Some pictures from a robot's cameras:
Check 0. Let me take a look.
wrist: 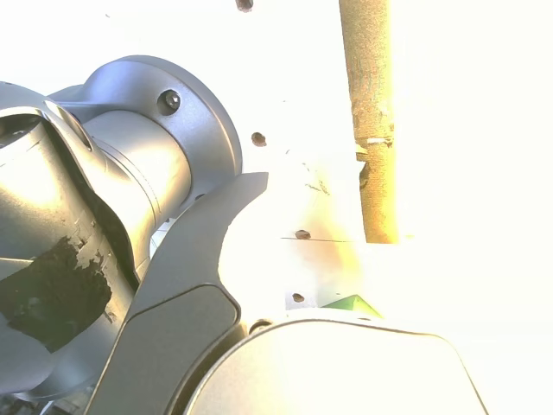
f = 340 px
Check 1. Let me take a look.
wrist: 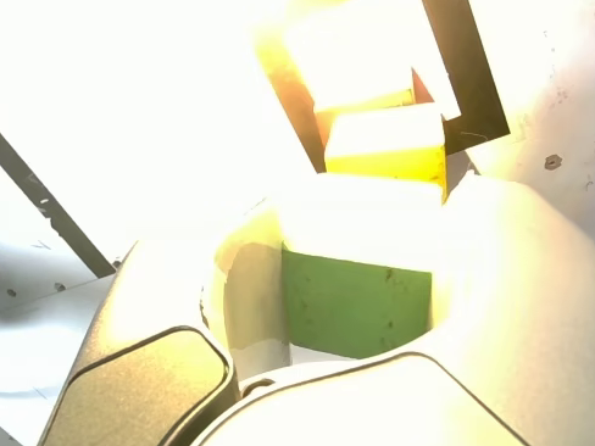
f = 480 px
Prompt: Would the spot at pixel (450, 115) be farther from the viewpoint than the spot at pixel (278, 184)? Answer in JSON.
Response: {"value": false}

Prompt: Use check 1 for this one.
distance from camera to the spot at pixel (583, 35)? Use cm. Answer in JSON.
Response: {"value_cm": 20.4}

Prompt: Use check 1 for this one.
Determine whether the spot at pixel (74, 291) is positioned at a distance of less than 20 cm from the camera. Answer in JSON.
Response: {"value": false}

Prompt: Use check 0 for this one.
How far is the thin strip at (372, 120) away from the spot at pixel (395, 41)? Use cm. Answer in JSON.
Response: {"value_cm": 3.6}

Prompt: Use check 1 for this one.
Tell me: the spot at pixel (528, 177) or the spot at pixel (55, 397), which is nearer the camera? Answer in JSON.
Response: {"value": "spot at pixel (528, 177)"}

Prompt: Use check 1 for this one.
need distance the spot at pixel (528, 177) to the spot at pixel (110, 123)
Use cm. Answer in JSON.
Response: {"value_cm": 22.9}

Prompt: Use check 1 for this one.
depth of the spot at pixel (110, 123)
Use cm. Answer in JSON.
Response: {"value_cm": 26.9}

